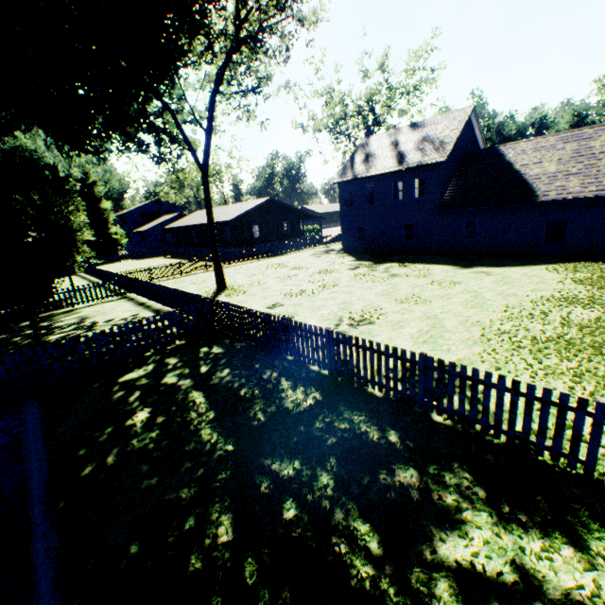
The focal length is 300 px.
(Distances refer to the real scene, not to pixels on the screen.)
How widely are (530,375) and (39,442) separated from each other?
35.8 ft

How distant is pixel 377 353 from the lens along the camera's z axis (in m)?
6.61

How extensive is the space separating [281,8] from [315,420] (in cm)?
1999

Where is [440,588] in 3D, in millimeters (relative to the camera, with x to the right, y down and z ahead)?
(1526, 3152, 3334)

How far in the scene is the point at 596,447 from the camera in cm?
421

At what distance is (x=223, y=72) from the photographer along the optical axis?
49.5 feet

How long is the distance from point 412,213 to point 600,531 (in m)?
24.9

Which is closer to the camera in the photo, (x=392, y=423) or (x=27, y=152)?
(x=392, y=423)

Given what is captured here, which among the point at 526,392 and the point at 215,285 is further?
the point at 215,285

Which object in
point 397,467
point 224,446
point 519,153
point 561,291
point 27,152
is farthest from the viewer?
point 27,152

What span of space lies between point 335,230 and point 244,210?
3866 centimetres

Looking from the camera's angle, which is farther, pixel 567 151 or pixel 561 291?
pixel 567 151

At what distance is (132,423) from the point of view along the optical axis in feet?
22.3

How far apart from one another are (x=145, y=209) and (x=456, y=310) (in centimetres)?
6329

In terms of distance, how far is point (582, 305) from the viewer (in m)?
10.6

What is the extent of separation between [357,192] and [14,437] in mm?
28572

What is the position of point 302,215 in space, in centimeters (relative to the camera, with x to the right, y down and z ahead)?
(-7, -1233, 4266)

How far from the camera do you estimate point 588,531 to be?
3730 mm

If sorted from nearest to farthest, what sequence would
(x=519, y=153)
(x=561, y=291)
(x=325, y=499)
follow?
1. (x=325, y=499)
2. (x=561, y=291)
3. (x=519, y=153)

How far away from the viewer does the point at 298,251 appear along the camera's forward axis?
36281 millimetres

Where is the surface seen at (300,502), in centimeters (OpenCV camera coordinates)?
(-3, 295, 446)

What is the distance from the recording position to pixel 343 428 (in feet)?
19.1

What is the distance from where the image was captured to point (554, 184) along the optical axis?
19297 mm
